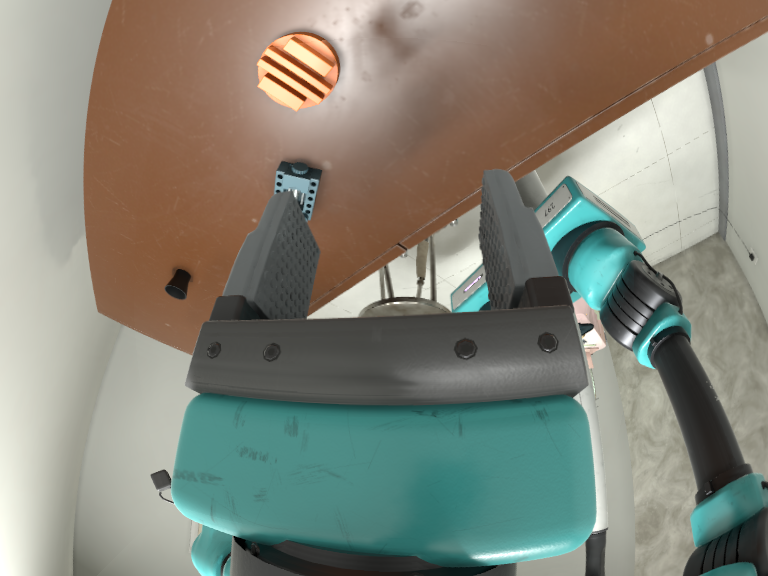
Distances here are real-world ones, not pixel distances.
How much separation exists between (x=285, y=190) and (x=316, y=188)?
3.9cm

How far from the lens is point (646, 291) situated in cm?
39.0

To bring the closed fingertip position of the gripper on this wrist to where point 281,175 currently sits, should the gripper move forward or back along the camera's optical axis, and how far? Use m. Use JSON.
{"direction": "forward", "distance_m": 0.153}

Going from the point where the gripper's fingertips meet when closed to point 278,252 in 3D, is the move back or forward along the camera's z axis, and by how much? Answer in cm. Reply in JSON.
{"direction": "back", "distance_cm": 2.2}

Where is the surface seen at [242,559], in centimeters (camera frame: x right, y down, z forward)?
(-2.7, 5.2, 4.1)

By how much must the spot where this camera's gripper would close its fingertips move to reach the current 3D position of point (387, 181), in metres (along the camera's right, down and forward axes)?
(0.000, -0.074, 0.172)

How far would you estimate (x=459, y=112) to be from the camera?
0.766 feet

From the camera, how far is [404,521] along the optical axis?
0.147ft

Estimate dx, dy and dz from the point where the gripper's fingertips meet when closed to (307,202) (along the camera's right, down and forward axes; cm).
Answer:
(-7.9, -5.4, 17.4)

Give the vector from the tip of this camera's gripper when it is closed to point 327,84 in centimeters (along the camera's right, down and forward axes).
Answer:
(-4.5, -12.2, 7.5)

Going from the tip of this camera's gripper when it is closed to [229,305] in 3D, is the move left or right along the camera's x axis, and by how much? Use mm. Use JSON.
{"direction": "left", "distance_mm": 49}

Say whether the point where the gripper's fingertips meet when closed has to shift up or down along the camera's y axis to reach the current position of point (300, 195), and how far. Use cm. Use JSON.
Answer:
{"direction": "up", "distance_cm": 6.5}

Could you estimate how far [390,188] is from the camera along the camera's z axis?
30.6cm

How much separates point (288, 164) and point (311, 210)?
0.053 m

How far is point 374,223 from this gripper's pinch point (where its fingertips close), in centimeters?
22.4

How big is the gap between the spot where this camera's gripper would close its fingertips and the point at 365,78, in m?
0.160

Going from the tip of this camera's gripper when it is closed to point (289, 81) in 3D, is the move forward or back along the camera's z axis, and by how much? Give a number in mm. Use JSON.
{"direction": "forward", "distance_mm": 67}

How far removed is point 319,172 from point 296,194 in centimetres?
3.3

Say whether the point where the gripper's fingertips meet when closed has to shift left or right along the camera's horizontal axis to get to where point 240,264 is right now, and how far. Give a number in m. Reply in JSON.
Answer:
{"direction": "left", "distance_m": 0.050}

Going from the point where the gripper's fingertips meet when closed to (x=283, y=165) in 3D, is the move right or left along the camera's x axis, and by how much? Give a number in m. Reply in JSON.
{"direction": "left", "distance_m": 0.098}
